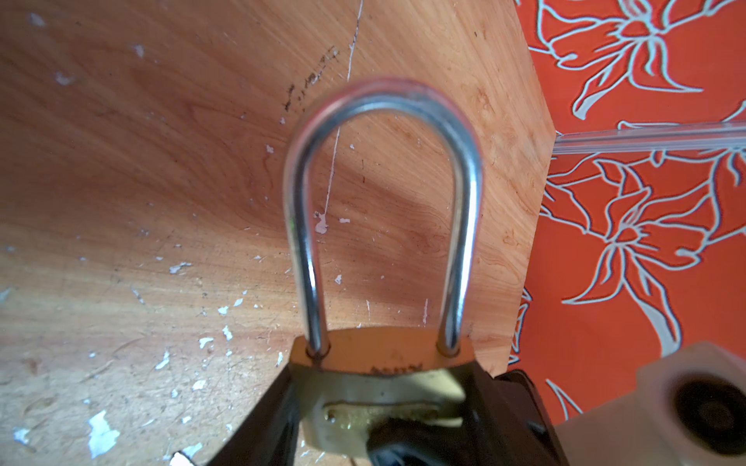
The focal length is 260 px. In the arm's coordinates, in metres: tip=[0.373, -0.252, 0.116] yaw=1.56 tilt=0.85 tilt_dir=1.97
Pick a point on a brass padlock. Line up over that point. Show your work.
Brass padlock: pixel (384, 354)
Going straight down, the gripper lands at: (377, 375)
Offset right in the image ≈ -0.007 m (measured in the arm's xy plane; from this camera angle, the point appears right of the landing spot)
Offset up in the image ≈ 0.016 m
Image right, in the arm's axes = (cos(yaw), sin(yaw)) = (cos(1.56), sin(1.56)) = (0.011, 1.000)
Image up, in the arm's axes = (-sin(yaw), cos(yaw)) = (-1.000, 0.011)
Move = offset right × image right + offset up × image up = -0.007 × (0.011, 1.000) + 0.016 × (-1.000, 0.011) = (-0.016, -0.007) m
Goal = tip + move = (0.373, -0.252) + (-0.016, -0.007) = (0.357, -0.259) m
Distance to move = √((-0.016)² + (-0.007)²) = 0.017 m
Already lined up (within 0.02 m)? 0.017 < 0.02, so yes
